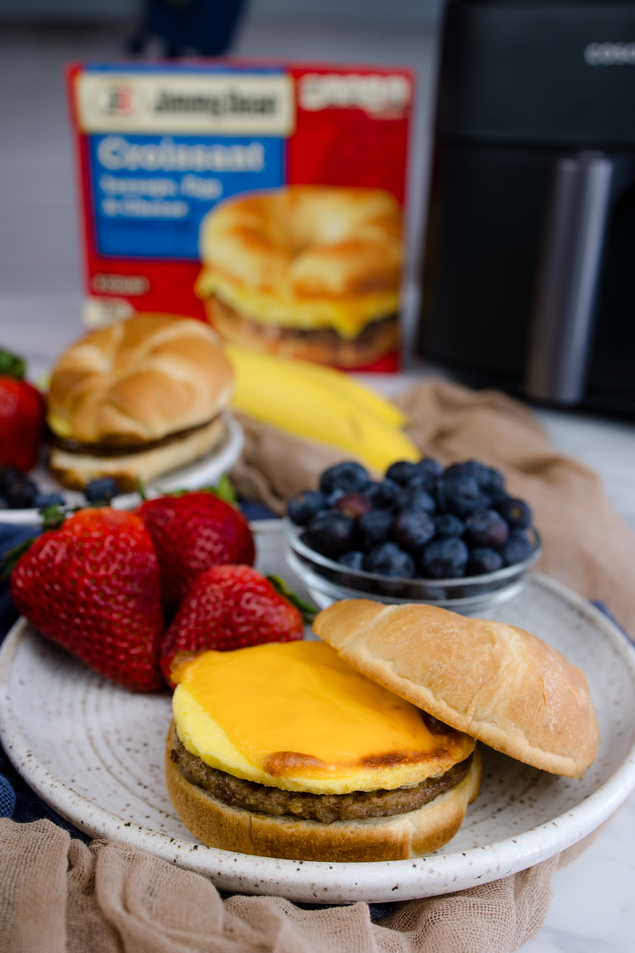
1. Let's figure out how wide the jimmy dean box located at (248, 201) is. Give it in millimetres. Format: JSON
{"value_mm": 180}
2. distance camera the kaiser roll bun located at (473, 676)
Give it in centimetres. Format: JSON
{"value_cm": 38.9}
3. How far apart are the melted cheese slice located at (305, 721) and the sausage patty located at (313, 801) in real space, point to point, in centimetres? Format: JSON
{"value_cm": 2.4}
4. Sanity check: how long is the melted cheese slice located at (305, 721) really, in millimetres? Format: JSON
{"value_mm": 90}
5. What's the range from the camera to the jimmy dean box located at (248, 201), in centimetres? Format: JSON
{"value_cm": 84.9}
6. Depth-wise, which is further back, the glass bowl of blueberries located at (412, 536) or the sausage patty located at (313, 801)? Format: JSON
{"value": "glass bowl of blueberries"}
